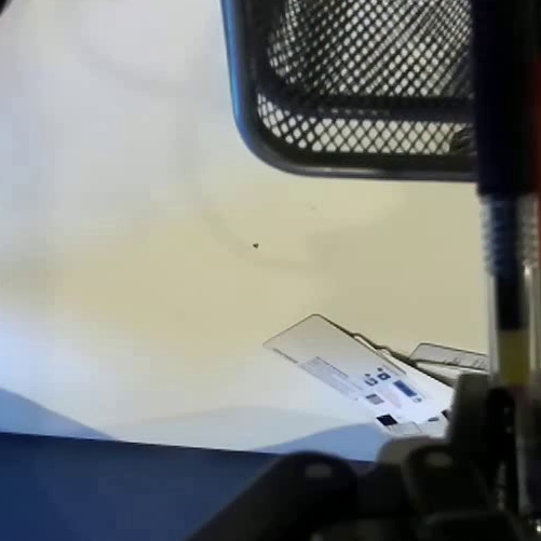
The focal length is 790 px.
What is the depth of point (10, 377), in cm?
56.7
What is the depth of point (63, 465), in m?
0.640
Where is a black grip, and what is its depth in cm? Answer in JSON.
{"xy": [503, 21], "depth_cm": 13.2}
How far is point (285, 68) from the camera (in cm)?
21.0
